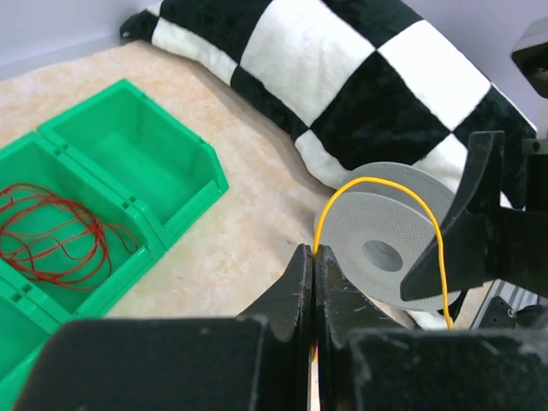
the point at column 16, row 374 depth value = 345 mm
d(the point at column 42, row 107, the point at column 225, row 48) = 258 mm
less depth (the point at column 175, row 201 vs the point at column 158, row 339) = The point at column 158, row 339
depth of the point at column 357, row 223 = 446 mm
